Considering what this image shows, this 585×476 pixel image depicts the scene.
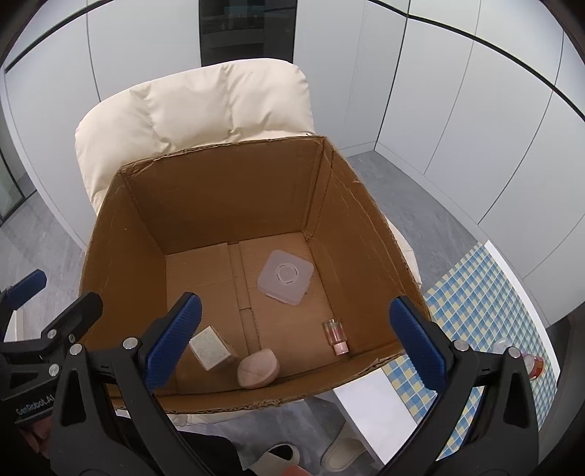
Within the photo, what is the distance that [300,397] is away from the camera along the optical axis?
108 mm

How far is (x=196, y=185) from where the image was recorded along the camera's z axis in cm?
28.6

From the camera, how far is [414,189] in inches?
48.72

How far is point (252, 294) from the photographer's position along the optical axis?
1.172 feet

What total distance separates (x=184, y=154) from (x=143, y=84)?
0.247 m

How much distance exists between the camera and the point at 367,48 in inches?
32.01

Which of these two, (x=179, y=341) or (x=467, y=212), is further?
(x=467, y=212)

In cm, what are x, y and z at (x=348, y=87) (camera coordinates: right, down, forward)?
(27.7, -72.8, 96.4)

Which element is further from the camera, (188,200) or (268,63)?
(268,63)

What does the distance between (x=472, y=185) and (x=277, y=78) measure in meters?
1.156

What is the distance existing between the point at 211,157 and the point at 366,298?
260 mm

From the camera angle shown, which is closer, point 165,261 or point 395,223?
point 165,261

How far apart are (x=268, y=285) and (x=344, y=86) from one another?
1.052 meters

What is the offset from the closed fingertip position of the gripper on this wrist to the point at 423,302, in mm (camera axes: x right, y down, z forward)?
(104, 23, 25)

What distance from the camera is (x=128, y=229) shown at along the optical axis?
0.242m

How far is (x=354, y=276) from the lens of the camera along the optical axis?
28.5cm

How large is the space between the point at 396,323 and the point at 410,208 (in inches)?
47.62

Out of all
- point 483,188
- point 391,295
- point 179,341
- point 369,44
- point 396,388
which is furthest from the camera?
point 483,188

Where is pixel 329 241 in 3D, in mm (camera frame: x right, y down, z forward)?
(56, 17, 351)

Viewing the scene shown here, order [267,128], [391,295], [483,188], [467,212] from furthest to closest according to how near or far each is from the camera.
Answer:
[467,212]
[483,188]
[267,128]
[391,295]

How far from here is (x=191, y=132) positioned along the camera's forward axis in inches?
14.91

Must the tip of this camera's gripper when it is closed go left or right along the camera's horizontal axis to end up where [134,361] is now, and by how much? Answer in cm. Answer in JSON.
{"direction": "left", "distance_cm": 5.4}

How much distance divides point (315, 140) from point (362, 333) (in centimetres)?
26.6

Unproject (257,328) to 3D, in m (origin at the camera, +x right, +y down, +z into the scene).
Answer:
(-0.056, 0.152, 0.324)

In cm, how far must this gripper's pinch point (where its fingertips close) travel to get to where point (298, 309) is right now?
24.2

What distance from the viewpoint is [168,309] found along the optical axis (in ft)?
1.065

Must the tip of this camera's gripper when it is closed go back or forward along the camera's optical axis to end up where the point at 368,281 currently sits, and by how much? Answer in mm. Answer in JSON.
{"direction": "forward", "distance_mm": 120}
